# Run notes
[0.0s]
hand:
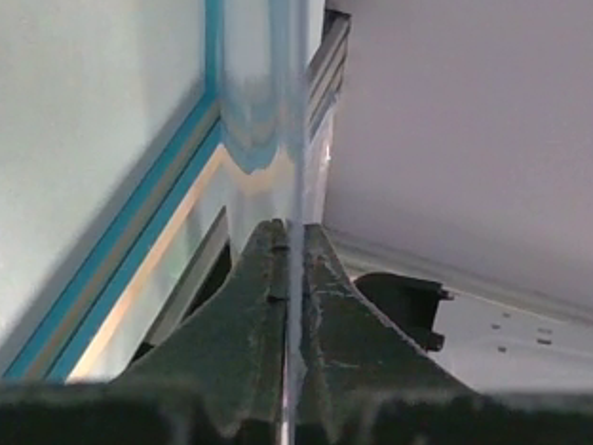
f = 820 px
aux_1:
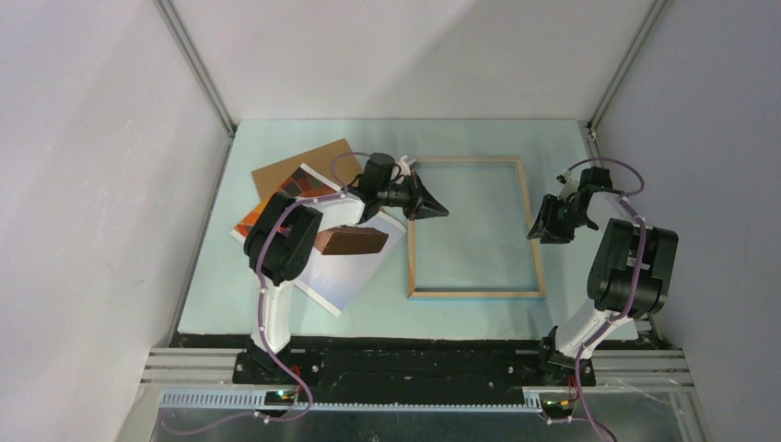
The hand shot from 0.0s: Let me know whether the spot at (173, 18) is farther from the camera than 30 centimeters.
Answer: yes
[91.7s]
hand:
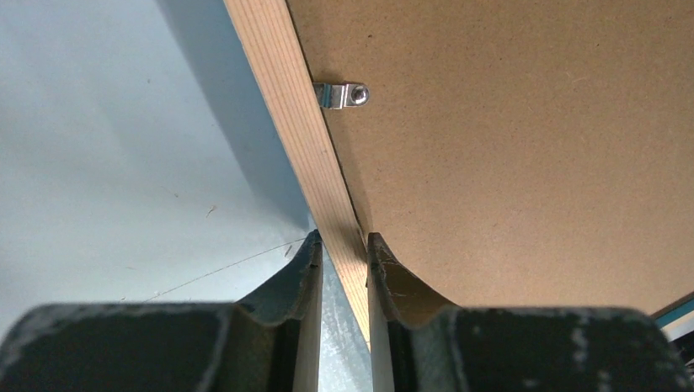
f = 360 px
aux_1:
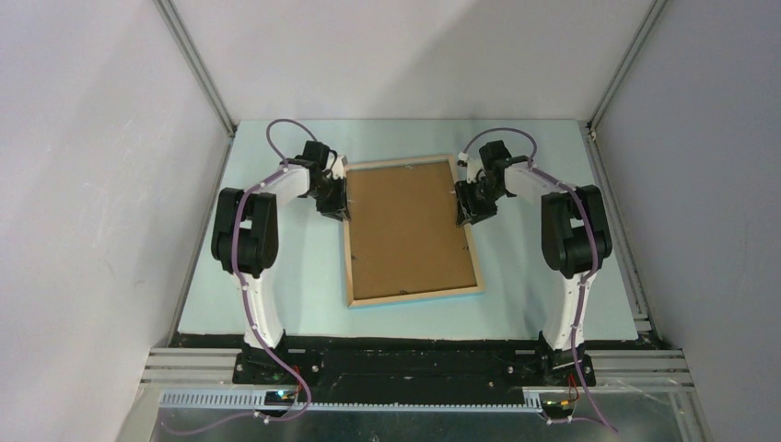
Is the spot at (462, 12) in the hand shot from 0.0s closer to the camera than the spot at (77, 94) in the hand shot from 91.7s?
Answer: no
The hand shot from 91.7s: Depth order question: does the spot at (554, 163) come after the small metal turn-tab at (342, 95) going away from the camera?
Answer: yes
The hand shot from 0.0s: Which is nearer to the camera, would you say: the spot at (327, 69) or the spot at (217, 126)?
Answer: the spot at (217, 126)
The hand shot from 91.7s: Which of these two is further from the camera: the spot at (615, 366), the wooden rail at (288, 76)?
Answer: the wooden rail at (288, 76)
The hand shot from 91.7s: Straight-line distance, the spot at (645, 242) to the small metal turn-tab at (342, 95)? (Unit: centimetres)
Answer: 24.7 centimeters
